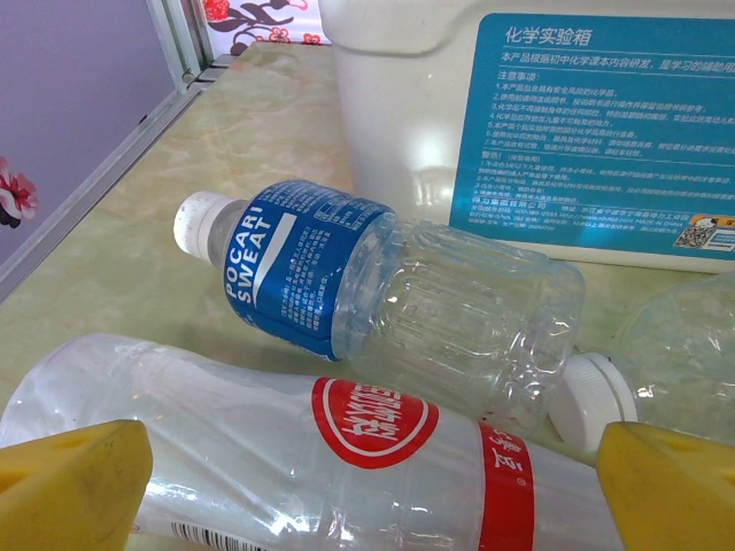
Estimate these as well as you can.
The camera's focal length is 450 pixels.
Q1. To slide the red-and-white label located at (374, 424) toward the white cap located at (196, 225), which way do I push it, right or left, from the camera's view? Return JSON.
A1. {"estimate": "left"}

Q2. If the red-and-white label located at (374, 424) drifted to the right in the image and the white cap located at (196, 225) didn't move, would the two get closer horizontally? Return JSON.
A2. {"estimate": "no"}

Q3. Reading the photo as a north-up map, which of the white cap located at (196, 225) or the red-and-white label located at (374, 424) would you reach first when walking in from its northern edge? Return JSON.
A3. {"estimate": "the white cap"}

